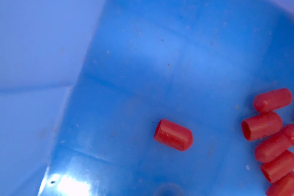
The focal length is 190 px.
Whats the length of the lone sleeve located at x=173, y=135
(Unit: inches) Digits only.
0.8
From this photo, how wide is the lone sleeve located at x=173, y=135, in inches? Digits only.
0.4
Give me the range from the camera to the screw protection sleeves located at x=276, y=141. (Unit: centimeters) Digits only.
10.3
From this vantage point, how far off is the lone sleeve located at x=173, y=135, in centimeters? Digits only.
9.5
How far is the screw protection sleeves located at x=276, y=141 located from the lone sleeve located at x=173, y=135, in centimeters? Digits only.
5.7
